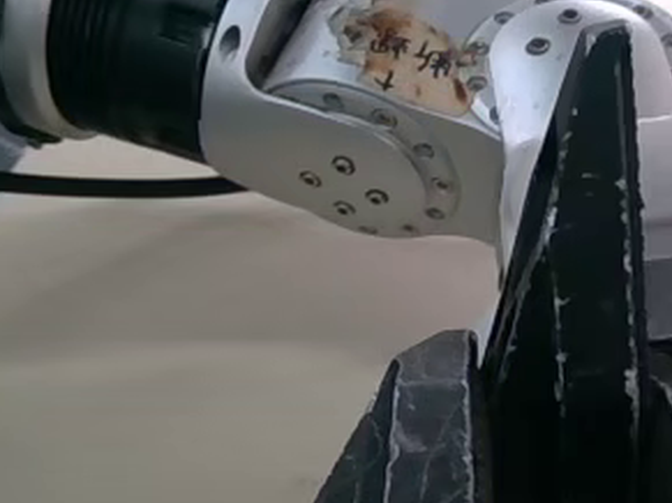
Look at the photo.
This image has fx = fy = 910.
distance camera the surface at 564,254
[A] 3 inches
[B] 10 inches
[C] 5 inches
-> A
How distant is the surface at 650,12 from the surface at 594,395?
[A] 19 inches
[B] 11 inches
[C] 7 inches
[D] 4 inches
-> C
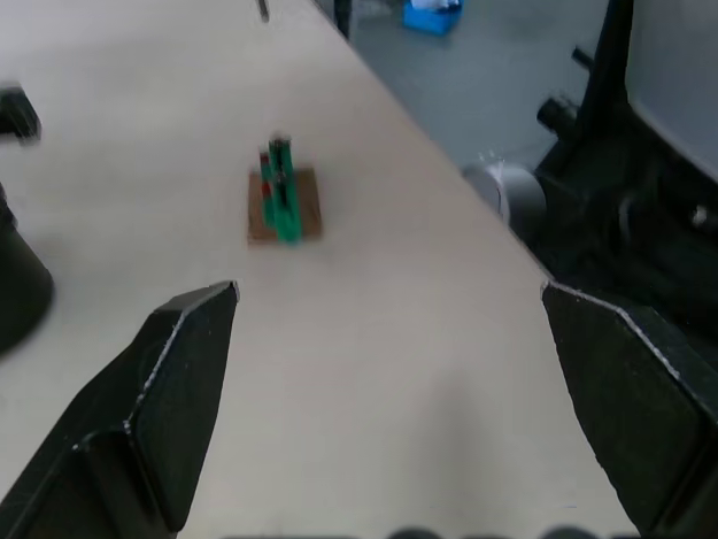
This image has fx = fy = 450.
distance camera the surface at 564,320
[A] 2 inches
[B] 4 inches
-> B
How distant is the surface at 126,349 from the surface at 618,389?
[A] 14 inches
[B] 7 inches
[C] 3 inches
-> C
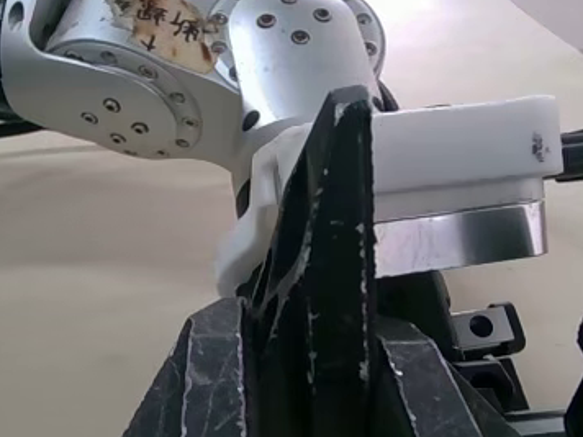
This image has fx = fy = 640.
distance camera the surface at 311,344
[A] 1 inch
[B] 3 inches
-> B
How distant is the surface at 403,391 from the surface at 261,33?
[A] 6 inches
[B] 10 inches
-> A
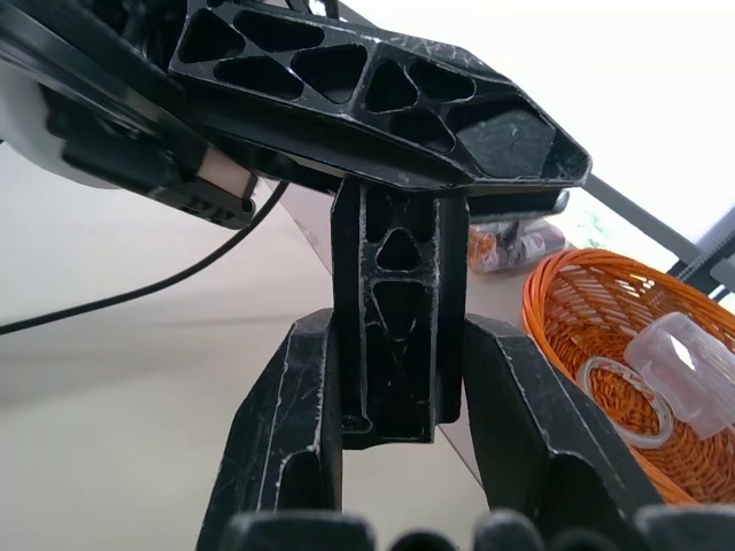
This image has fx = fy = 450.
distance camera the surface at 366,208
[A] 3 inches
[B] 5 inches
-> A
How distant is the surface at 431,181 from the surface at 298,445?
[A] 2 inches
[B] 4 inches
-> A
